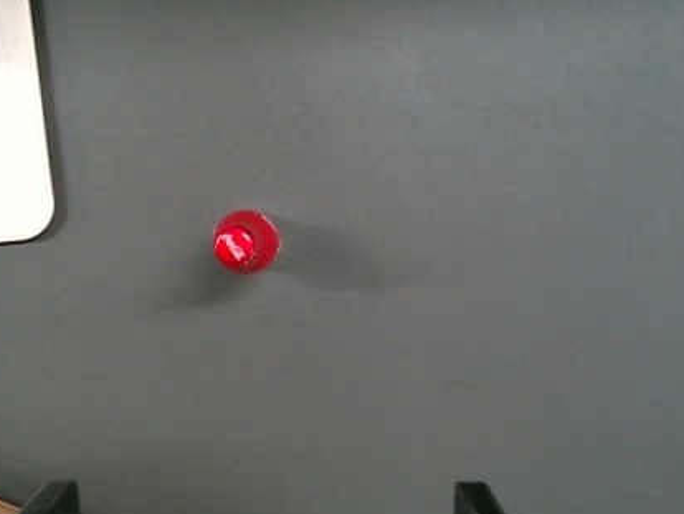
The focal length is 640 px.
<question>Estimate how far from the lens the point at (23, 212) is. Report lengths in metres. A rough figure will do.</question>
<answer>Roughly 0.61 metres from the viewpoint.</answer>
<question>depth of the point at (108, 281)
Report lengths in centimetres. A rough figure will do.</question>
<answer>I'd estimate 62 centimetres.</answer>
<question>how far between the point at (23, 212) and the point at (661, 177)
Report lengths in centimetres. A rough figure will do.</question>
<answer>Best guess: 63 centimetres.</answer>
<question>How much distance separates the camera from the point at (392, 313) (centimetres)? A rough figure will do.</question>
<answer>64 centimetres from the camera.</answer>
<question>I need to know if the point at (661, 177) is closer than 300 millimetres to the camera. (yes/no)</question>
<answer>No.</answer>
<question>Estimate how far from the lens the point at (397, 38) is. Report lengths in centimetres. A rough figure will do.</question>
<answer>It's roughly 62 centimetres from the lens.</answer>
